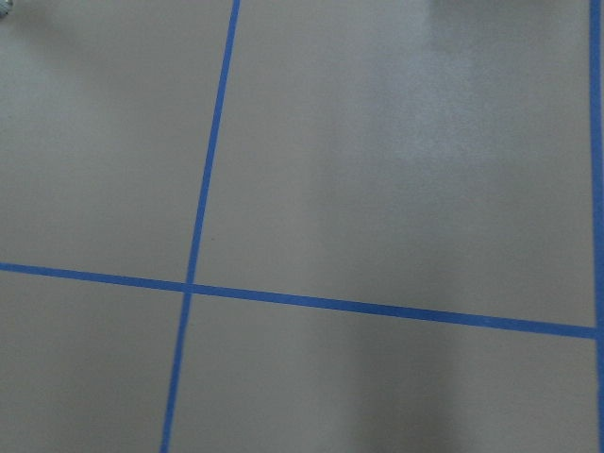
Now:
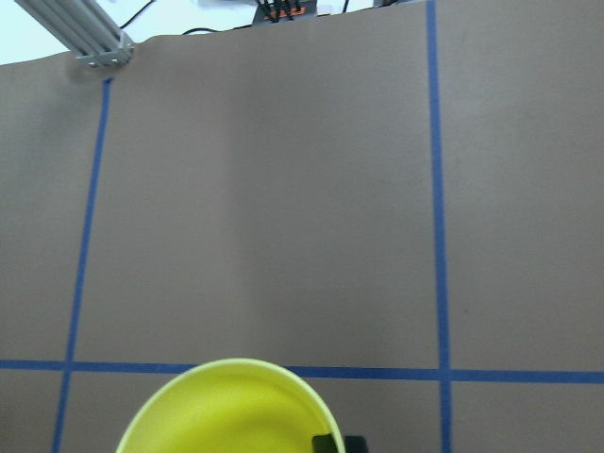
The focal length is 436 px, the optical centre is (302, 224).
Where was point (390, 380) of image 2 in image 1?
[145, 289]
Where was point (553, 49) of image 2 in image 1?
[330, 24]
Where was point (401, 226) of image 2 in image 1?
[180, 168]
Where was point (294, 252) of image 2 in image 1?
[100, 182]
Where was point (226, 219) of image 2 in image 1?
[57, 151]
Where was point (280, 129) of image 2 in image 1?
[111, 80]
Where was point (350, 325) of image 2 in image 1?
[127, 243]
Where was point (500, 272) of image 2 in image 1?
[243, 210]
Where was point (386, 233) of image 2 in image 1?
[168, 172]
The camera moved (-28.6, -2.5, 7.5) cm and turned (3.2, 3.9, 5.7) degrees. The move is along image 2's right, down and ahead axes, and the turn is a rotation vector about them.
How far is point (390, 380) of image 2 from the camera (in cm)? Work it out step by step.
Match in image 1: (145, 289)
Lens distortion: small
With the camera's turn undone = (145, 289) rotated by (-3.2, -3.9, -5.7) degrees = (117, 334)
Shift in x = 117 − 390 = -273 px
Pixels from centre = 117 − 302 = -185 px
Depth = (focal length × move right − pixels from centre × move ahead) / shift = (436 × (-28.6) − (-185) × 7.5) / (-273) = (-12469.6 − (-1387.5)) / (-273) = -11082.1 / (-273) = 40.6 cm
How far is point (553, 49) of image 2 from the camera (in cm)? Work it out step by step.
Match in image 1: (330, 24)
Lens distortion: small
With the camera's turn undone = (330, 24) rotated by (-3.2, -3.9, -5.7) degrees = (282, 53)
Shift in x = 282 − 553 = -271 px
Pixels from centre = 282 − 302 = -20 px
Depth = (focal length × move right − pixels from centre × move ahead) / shift = (436 × (-28.6) − (-20) × 7.5) / (-271) = (-12469.6 − (-150)) / (-271) = -12319.6 / (-271) = 45.5 cm
